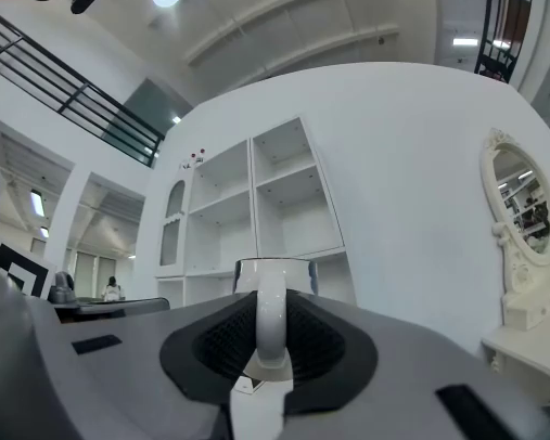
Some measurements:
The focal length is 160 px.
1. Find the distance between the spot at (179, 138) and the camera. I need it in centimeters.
Around 199.9 cm
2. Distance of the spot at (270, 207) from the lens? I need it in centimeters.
Around 74.8 cm
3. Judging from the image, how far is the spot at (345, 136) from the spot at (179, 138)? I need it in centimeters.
Around 226.1 cm
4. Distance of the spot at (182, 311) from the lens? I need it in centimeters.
Around 7.0 cm
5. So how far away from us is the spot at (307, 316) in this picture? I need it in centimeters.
Around 8.0 cm
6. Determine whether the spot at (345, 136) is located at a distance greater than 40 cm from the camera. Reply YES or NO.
YES
